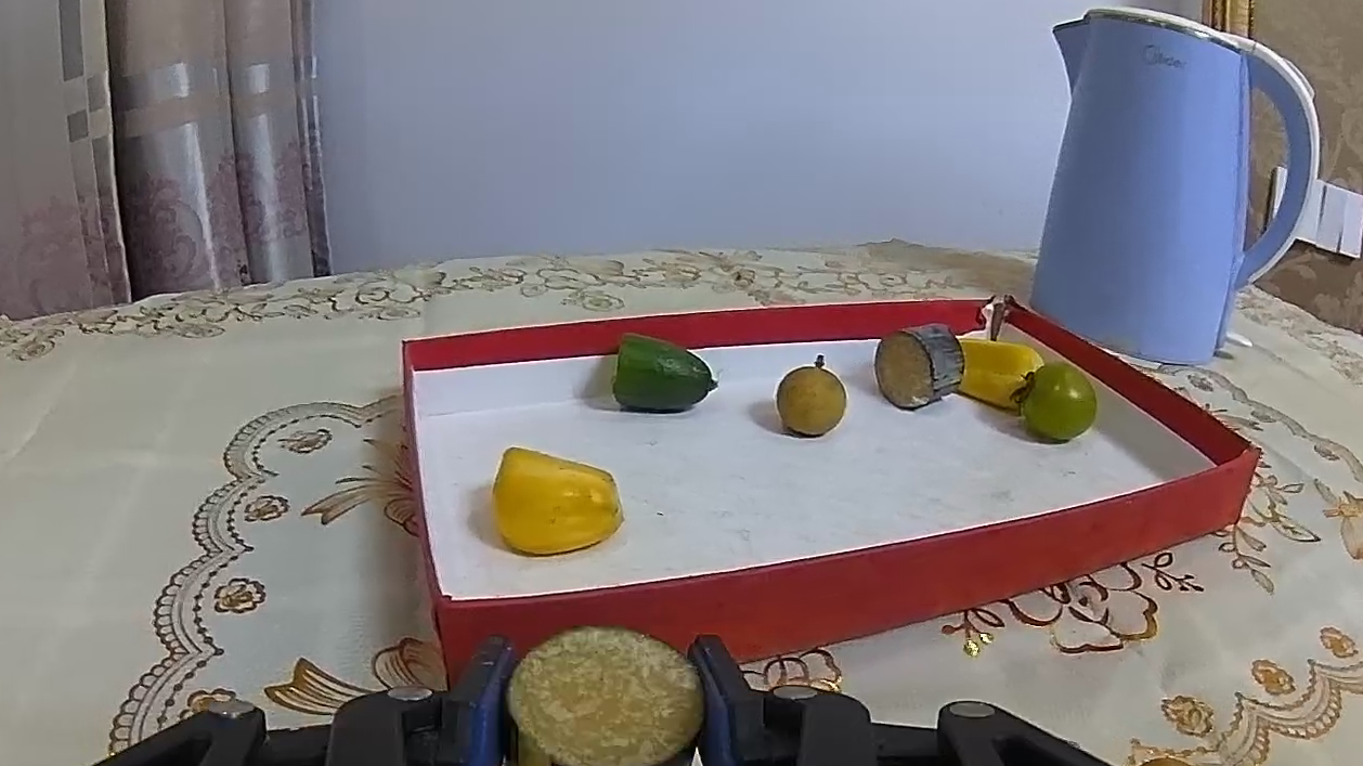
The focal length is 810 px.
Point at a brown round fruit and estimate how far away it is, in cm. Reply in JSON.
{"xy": [809, 398], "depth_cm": 32.0}
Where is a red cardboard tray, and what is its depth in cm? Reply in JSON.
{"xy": [773, 519], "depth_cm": 27.5}
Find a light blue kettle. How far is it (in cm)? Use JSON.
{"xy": [1146, 260], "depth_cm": 43.1}
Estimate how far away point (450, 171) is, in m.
1.169
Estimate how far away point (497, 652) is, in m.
0.132
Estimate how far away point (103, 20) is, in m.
0.616
